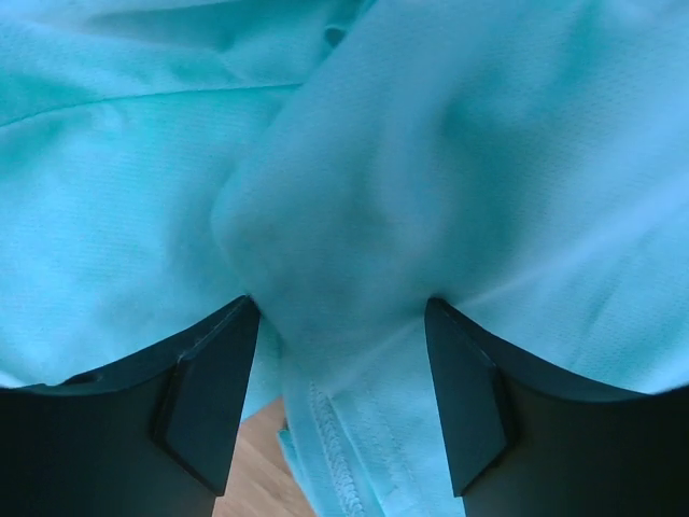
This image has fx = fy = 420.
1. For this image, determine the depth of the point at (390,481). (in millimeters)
Relative to the camera, the point at (390,481) sits at a depth of 162 millimeters.
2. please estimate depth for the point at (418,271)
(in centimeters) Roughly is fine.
The camera sees the point at (418,271) at a depth of 14 centimeters.
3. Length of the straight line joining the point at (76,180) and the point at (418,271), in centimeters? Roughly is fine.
The Euclidean distance from the point at (76,180) to the point at (418,271) measures 11 centimeters.
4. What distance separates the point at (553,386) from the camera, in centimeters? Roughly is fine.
The point at (553,386) has a depth from the camera of 7 centimeters.
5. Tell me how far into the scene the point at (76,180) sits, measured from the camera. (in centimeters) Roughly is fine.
From the lens, the point at (76,180) is about 12 centimeters away.
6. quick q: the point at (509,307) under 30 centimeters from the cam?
Yes
